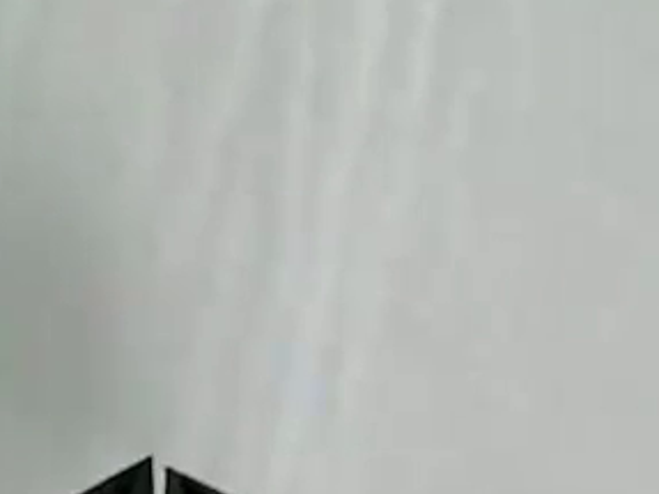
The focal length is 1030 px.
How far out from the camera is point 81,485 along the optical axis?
0.168 m

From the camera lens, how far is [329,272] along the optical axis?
16.8 cm

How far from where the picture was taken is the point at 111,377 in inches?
6.61

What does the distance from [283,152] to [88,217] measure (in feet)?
0.111

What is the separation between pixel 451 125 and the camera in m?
0.169

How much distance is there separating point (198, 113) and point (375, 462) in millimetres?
63

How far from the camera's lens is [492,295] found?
0.168 m

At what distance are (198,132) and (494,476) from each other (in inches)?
2.87

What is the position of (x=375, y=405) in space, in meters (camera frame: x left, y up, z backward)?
(-0.007, -0.025, -0.167)

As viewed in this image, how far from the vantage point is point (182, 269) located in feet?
0.552

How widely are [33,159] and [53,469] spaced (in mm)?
52

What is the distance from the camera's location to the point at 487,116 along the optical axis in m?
0.169

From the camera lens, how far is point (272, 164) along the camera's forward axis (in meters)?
0.169

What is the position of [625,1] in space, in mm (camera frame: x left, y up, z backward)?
(-46, 38, -171)

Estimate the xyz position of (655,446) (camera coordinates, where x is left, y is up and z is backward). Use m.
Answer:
(-0.051, -0.032, -0.167)

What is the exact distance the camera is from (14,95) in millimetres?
171

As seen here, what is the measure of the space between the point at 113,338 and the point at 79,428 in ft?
0.053

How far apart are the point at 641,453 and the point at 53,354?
9.6 cm
